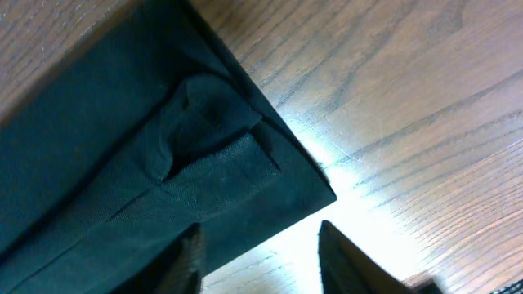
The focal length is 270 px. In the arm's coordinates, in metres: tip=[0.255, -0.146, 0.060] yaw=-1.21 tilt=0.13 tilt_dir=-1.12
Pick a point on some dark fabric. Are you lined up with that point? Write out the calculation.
Dark fabric: at (149, 148)
Spot straight below the gripper: (243, 155)
Offset right in the image ≈ -0.054 m
Offset up in the image ≈ 0.007 m
Image right, in the arm's axes = (cos(yaw), sin(yaw)) = (cos(-1.21), sin(-1.21)) = (0.353, -0.936)
Image up, in the arm's axes = (-sin(yaw), cos(yaw)) = (0.936, 0.353)
Move = offset right × image right + offset up × image up = -0.054 × (0.353, -0.936) + 0.007 × (0.936, 0.353) = (-0.013, 0.053) m
New position = tip + move = (0.255, -0.146) + (-0.013, 0.053) = (0.242, -0.093) m
Length of the move = √((-0.013)² + 0.053²) = 0.055 m
Lined up (within 0.02 m)? 0.055 ≥ 0.02, so no
